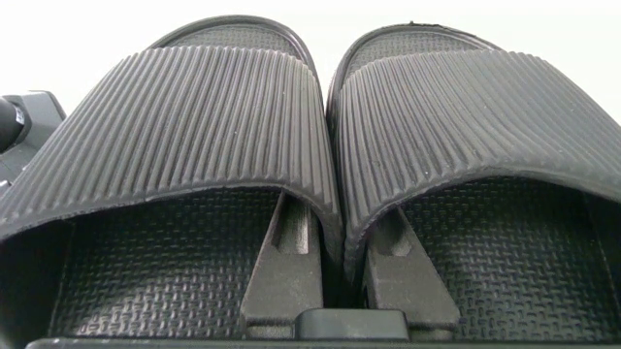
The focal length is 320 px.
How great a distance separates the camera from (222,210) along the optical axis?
4.03 inches

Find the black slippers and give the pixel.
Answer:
(223, 107)
